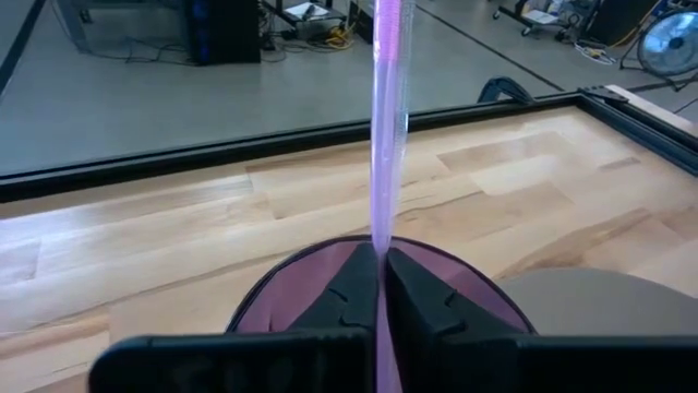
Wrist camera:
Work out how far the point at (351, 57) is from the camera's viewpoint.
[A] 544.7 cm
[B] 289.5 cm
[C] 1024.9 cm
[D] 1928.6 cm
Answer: B
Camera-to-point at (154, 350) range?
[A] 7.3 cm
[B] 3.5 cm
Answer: B
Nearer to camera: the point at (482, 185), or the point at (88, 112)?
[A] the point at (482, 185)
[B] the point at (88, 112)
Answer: A
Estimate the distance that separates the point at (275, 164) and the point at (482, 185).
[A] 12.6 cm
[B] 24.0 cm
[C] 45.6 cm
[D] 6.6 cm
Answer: B
